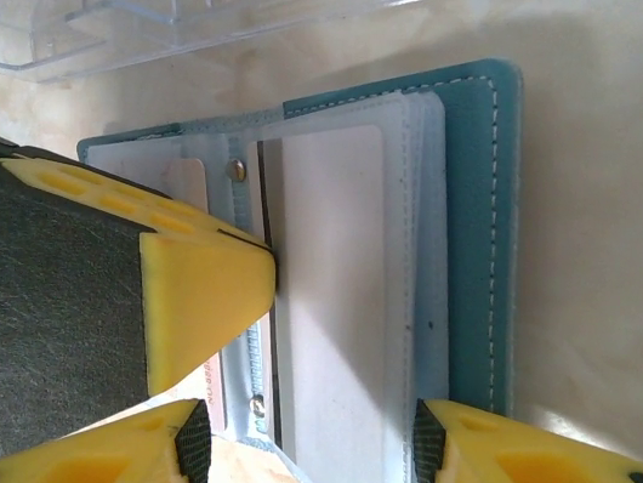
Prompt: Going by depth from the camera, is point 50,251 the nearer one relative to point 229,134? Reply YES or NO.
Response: YES

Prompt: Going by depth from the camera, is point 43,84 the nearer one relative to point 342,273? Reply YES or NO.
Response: NO

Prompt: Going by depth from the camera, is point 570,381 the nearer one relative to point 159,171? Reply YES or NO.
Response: YES

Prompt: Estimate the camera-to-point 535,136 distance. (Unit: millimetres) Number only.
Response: 92

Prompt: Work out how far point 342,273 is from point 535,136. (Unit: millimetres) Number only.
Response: 46

